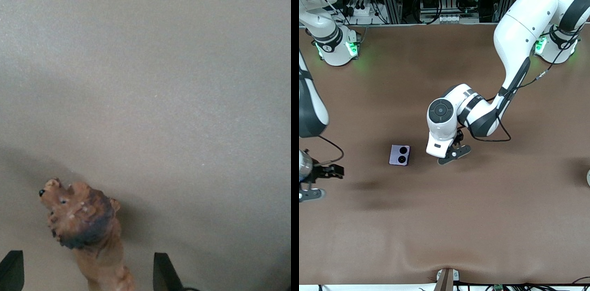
1. Up or down from the gripper's aim in the wrist cam: how far to the lion statue seen at <89, 239>?
A. up by 33mm B. down by 33mm
A. up by 33mm
2. left/right distance from the fingertips to the lion statue seen at <89, 239>
right by 3mm
